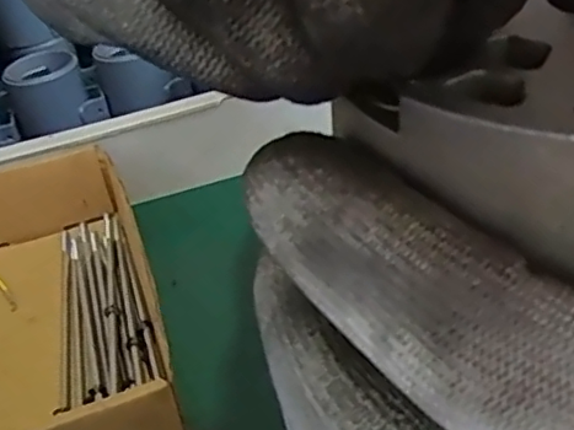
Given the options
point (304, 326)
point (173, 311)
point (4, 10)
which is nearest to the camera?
point (304, 326)

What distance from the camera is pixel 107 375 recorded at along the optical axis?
38.3cm

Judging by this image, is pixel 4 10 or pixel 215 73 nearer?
pixel 215 73

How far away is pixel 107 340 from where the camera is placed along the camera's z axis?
15.88 inches

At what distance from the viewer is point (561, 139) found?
0.082 metres

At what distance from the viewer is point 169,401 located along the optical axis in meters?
0.322

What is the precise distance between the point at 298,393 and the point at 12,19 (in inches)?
31.11

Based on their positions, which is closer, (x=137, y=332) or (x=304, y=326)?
(x=304, y=326)

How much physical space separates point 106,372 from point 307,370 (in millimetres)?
305

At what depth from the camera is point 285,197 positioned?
100 millimetres

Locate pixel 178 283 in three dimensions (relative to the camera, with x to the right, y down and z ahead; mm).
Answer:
(-70, 44, 466)

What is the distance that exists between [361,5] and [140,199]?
1.554 ft

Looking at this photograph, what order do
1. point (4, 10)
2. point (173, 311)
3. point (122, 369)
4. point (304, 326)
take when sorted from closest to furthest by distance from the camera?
point (304, 326), point (122, 369), point (173, 311), point (4, 10)

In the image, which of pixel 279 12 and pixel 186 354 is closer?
pixel 279 12

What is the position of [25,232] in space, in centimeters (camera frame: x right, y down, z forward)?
(-18.7, 1.3, 51.0)

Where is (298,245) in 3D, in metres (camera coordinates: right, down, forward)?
(0.001, 0.004, 0.098)

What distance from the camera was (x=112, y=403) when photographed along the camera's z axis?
12.32 inches

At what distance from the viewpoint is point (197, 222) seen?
531 millimetres

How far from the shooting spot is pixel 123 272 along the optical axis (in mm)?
449

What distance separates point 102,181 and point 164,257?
0.073 m

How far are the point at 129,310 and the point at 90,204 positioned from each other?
5.15 inches

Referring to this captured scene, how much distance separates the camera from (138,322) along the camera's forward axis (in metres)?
0.408
